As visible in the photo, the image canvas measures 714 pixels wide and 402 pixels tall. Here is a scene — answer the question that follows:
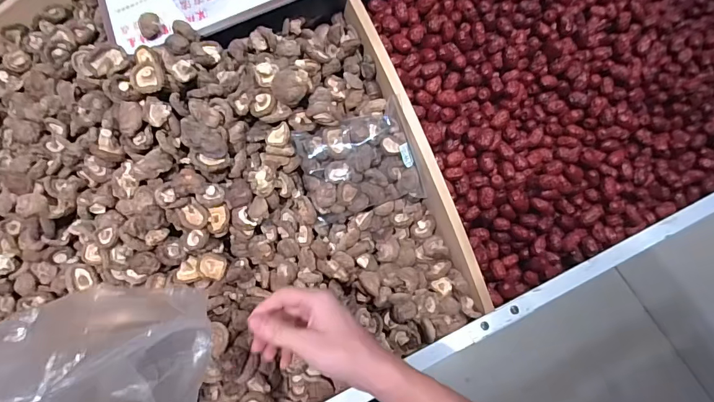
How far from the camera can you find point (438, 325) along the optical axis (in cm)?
58.1

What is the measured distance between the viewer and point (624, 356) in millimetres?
1490

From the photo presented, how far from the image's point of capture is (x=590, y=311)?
154.5 cm

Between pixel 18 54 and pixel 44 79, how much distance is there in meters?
0.127

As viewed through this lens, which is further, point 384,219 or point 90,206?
point 384,219

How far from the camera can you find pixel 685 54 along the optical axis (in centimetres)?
70.8

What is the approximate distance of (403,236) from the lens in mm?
634

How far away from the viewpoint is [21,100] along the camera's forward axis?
573 millimetres

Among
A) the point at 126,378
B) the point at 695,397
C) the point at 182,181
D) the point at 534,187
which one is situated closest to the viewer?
the point at 126,378

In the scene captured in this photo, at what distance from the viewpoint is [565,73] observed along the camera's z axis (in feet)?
2.089

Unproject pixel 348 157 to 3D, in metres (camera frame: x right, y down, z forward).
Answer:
(-0.012, -0.057, 0.542)

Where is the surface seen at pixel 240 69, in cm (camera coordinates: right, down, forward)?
(-15.2, -17.1, 54.1)

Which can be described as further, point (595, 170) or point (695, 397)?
point (695, 397)

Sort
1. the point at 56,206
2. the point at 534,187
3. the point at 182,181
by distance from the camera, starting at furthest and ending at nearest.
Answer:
the point at 534,187
the point at 56,206
the point at 182,181

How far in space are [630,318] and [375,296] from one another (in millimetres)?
1389

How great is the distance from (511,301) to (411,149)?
26.8cm

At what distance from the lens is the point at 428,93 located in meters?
0.606

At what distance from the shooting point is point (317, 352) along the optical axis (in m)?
0.364

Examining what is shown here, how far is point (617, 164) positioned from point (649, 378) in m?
1.240

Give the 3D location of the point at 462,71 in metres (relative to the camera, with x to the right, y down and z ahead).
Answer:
(0.154, -0.191, 0.612)

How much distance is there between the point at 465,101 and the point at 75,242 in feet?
1.875

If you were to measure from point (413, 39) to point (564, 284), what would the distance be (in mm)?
417

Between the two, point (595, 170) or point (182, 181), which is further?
point (595, 170)
